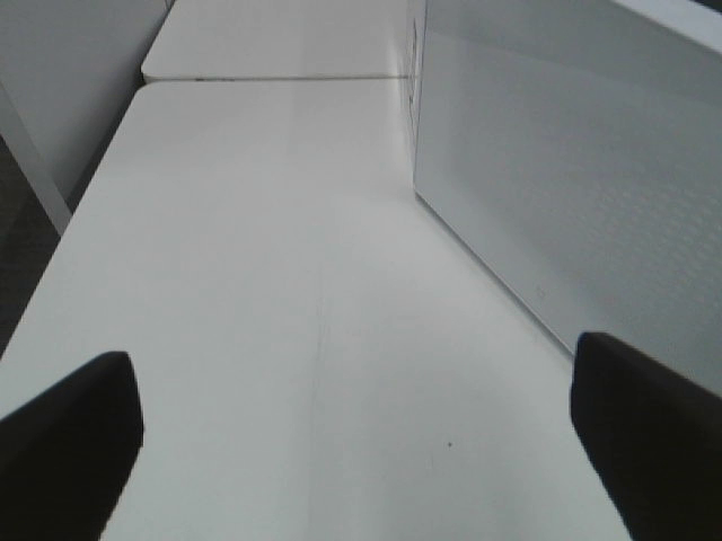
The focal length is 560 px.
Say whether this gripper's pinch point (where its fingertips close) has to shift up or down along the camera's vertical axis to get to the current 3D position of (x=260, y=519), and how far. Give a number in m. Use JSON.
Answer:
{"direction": "down", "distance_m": 0.142}

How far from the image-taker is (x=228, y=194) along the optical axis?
0.576m

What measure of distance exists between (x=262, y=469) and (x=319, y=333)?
4.51 inches

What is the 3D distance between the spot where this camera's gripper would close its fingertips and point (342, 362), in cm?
31.9

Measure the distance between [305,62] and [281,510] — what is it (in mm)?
578

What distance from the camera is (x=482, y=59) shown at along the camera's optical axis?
15.39 inches

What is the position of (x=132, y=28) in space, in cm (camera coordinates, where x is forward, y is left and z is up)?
(75.6, 30.4, 29.2)

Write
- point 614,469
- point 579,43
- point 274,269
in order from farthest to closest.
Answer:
point 274,269, point 579,43, point 614,469

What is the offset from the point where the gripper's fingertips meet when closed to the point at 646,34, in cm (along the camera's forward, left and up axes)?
(15.4, -14.1, 13.5)

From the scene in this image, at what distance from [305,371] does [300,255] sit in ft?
0.402

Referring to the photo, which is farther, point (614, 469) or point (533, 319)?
point (533, 319)

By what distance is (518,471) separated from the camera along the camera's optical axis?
372 mm

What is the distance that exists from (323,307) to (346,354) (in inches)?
2.03

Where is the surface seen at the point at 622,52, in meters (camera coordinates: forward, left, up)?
(0.291, -0.136, 0.100)

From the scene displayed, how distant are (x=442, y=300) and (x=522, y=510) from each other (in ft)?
0.564

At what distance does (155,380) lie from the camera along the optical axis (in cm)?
42.7

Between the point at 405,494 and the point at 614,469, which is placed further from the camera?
the point at 405,494

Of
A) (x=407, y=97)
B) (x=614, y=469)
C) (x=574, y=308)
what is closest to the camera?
(x=614, y=469)

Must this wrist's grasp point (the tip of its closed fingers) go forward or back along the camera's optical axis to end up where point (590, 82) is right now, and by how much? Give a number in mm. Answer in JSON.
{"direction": "forward", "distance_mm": 195}

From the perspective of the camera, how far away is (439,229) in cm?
53.2

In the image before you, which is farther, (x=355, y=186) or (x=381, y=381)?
(x=355, y=186)

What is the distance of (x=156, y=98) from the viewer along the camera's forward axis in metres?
0.707

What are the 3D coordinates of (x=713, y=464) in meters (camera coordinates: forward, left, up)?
(0.079, -0.050, -0.031)

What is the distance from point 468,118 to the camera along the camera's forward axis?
1.414 feet

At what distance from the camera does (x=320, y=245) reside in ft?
1.712

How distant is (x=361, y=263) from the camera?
505 mm

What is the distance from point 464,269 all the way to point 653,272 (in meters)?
0.188
